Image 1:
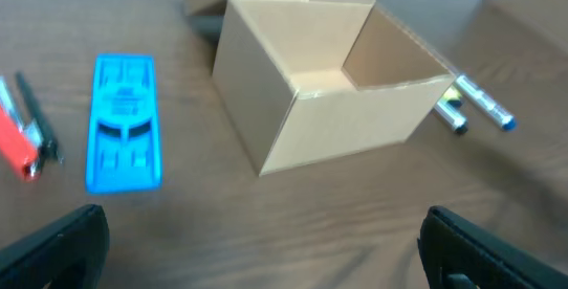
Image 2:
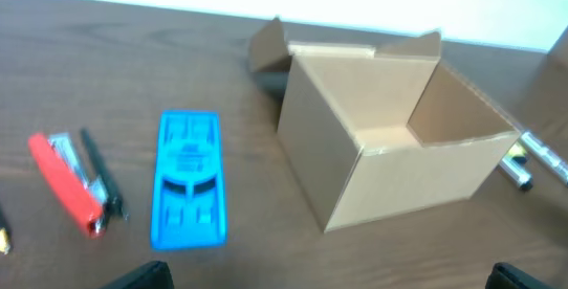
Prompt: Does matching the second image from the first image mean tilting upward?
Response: yes

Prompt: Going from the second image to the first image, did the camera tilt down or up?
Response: down

